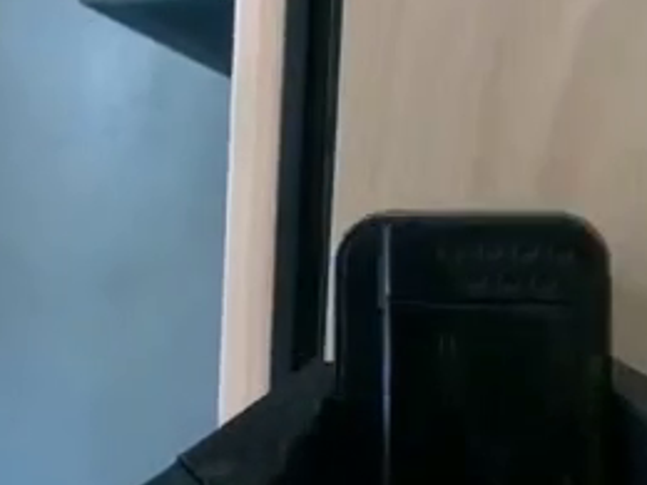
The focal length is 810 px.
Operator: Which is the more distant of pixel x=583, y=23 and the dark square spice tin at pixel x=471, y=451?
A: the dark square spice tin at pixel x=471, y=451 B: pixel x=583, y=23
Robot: B
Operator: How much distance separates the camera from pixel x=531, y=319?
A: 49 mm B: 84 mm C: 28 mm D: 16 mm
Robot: B
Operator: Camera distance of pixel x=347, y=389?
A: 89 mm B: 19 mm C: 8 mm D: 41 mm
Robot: A
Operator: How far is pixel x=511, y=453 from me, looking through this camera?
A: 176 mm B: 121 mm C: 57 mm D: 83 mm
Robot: D
